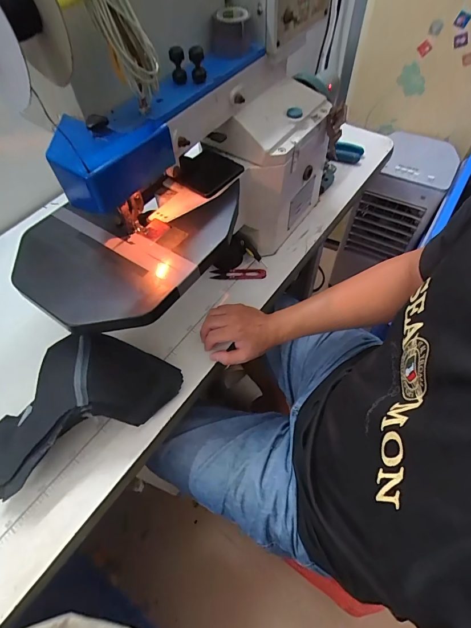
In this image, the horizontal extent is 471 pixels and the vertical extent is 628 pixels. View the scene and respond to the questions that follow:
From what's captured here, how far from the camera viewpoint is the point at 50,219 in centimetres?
45.7

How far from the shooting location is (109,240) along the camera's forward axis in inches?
17.15

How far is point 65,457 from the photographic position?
46.7 cm

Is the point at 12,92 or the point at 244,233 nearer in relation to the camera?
the point at 12,92

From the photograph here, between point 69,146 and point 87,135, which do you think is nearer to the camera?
point 69,146

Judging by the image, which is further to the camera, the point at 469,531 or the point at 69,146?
the point at 69,146

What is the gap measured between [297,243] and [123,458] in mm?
474

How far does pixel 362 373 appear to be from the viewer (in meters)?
0.440

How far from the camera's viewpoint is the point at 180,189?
47.9 centimetres

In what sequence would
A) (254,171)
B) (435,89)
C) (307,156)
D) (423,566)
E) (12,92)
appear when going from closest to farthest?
(423,566)
(12,92)
(254,171)
(307,156)
(435,89)

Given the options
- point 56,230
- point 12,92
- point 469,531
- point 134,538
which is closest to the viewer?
point 469,531

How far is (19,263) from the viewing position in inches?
15.94

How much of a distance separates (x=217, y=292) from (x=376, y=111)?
2.668 feet

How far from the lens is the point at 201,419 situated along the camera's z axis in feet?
1.931

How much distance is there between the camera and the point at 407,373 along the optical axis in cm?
30.7

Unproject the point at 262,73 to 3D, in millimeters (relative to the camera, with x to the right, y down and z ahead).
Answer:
(38, -341, 482)

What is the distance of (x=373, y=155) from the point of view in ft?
2.544

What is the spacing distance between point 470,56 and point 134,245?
0.952 m

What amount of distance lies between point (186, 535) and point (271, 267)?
889mm

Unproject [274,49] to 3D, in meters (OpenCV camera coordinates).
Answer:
(0.054, -0.364, 0.469)

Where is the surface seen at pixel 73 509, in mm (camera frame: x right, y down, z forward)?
(-205, 247, 431)

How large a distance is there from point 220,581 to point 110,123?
113.4cm

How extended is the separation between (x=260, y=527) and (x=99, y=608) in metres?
0.675
